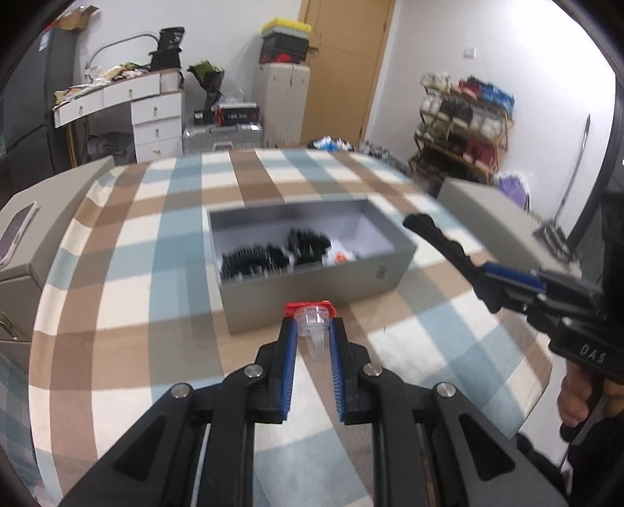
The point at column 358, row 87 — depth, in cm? 182.7
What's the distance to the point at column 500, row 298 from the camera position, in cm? 11.7
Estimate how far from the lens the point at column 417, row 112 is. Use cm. 164.4
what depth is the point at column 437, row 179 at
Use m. 1.429
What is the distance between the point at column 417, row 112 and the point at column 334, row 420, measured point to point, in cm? 227.6
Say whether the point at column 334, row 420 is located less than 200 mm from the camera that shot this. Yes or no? Yes.
